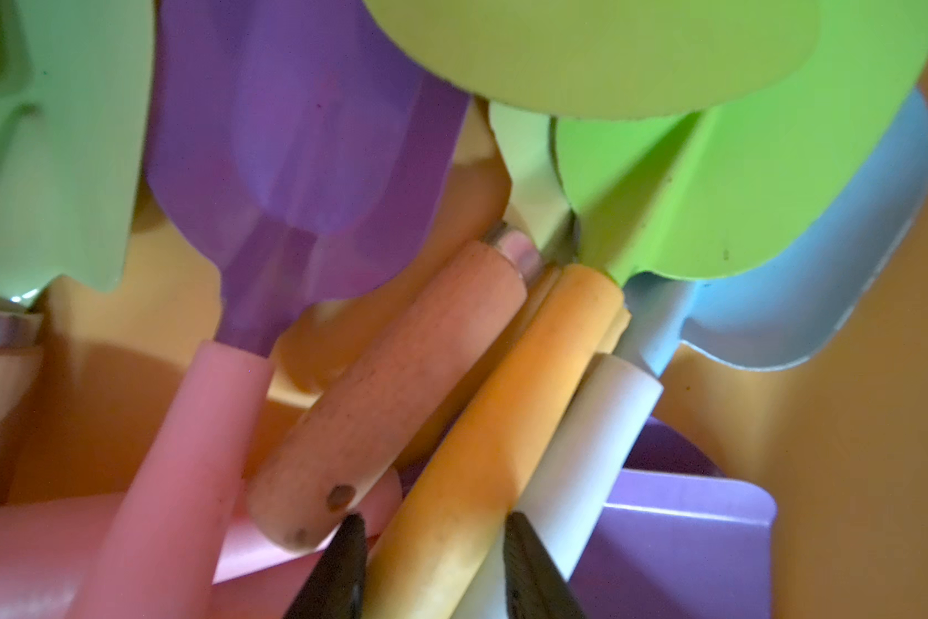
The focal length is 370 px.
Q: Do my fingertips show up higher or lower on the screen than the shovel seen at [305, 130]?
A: lower
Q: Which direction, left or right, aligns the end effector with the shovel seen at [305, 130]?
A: left
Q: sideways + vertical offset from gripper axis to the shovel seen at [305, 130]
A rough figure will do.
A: left by 3 cm, up by 9 cm
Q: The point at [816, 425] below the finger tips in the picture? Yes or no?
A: no
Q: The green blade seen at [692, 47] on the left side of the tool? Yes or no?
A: no
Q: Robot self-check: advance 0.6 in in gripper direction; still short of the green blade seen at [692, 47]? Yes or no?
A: yes
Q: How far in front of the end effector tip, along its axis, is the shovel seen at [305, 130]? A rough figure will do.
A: 3 cm
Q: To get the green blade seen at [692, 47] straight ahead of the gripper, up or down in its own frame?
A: up
